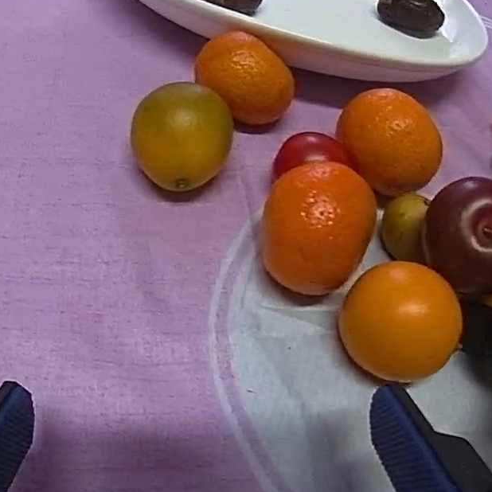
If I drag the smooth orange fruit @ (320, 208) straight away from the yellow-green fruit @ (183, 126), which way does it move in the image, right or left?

right

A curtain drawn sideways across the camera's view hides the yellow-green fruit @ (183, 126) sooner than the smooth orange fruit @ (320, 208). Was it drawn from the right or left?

left

